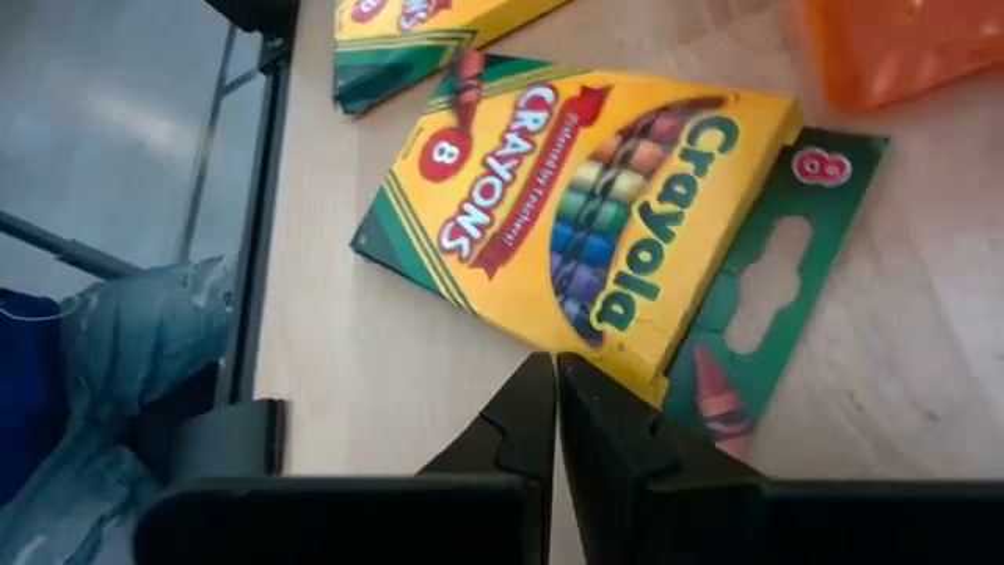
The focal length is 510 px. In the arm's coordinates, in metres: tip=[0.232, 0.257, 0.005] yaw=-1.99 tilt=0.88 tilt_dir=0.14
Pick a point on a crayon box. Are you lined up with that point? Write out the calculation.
Crayon box: at (573, 181)
Where the gripper would land, going straight down: (574, 378)
Offset right in the image ≈ 0.007 m
Offset up in the image ≈ 0.043 m
Image right, in the arm's axes = (cos(yaw), sin(yaw)) = (cos(-1.99), sin(-1.99)) = (-0.407, -0.913)
Image up, in the arm's axes = (-sin(yaw), cos(yaw)) = (0.913, -0.407)
Move = offset right × image right + offset up × image up = 0.007 × (-0.407, -0.913) + 0.043 × (0.913, -0.407) = (0.036, -0.024) m
Target = tip + move = (0.232, 0.257) + (0.036, -0.024) = (0.268, 0.233) m
Length of the move = √(0.036² + (-0.024)²) = 0.043 m
Lined up (within 0.02 m)? 0.043 ≥ 0.02, so no
